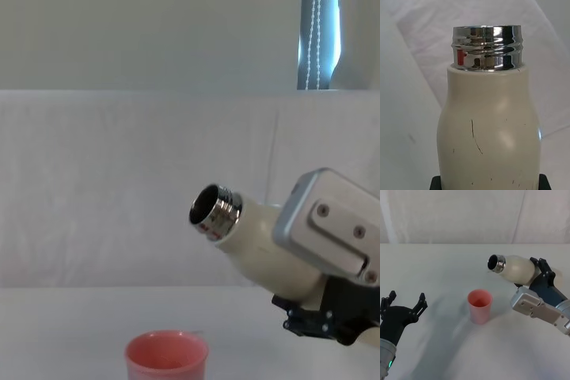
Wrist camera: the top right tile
camera proximity the point at (400, 5) vs the thermos at (489, 153):
The thermos at (489, 153)
range to the point at (552, 17):
30 in
nearer to lens (the point at (427, 100) / the point at (490, 56)):
The point at (490, 56)
